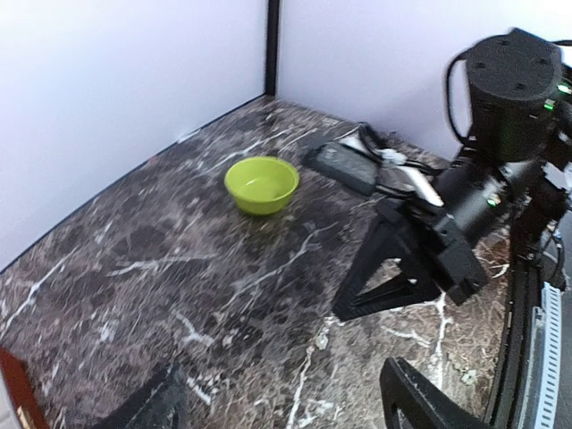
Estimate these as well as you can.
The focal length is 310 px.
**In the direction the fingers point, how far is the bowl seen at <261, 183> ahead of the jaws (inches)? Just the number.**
17.3

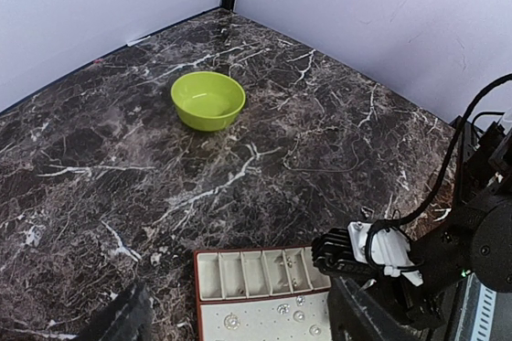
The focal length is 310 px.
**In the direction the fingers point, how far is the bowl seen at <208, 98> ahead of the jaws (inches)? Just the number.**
17.1

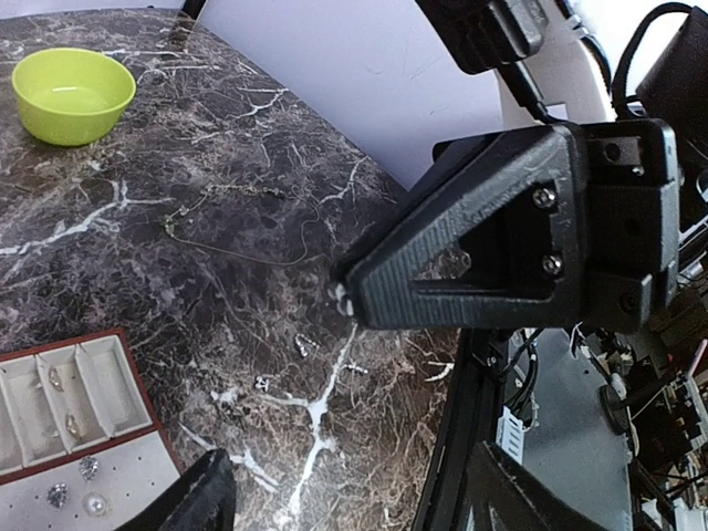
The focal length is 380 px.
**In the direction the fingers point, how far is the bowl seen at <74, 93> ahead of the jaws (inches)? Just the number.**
9.7

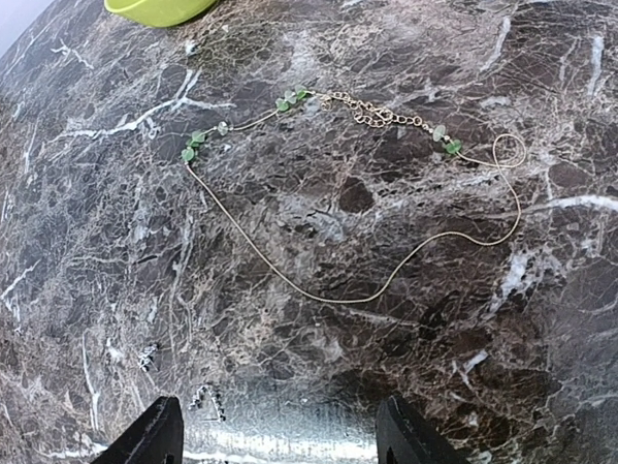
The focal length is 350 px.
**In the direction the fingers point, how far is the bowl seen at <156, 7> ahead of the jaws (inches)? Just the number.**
6.9

